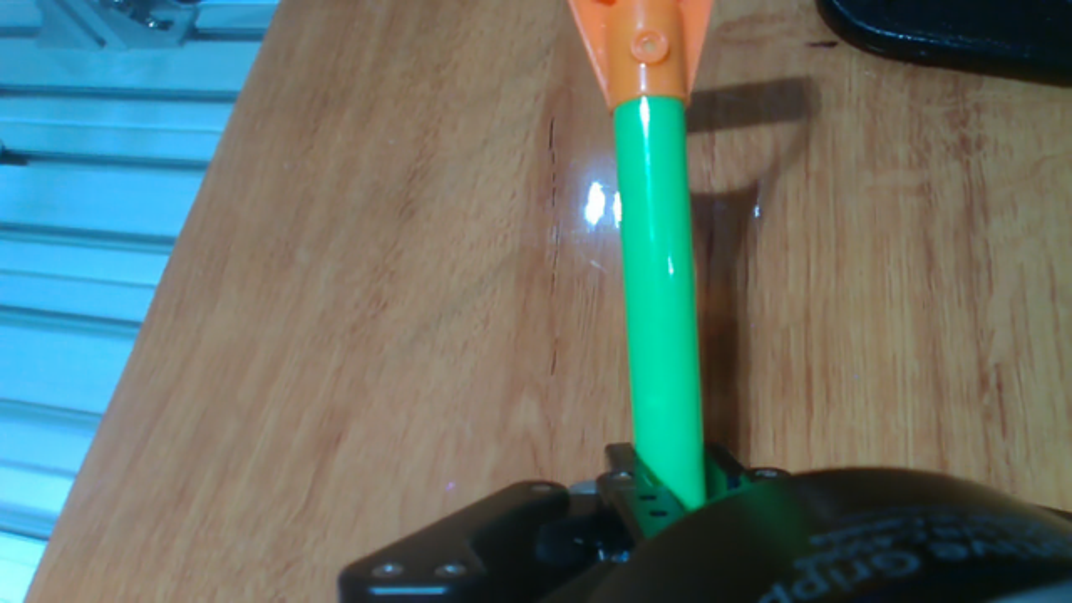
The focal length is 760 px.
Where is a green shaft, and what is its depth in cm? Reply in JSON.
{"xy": [649, 118], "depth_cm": 17.2}
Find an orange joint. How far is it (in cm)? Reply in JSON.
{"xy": [642, 34], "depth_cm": 17.2}
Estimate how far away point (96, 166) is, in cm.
40.8
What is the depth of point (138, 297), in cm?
36.1
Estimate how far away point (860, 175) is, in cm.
31.7
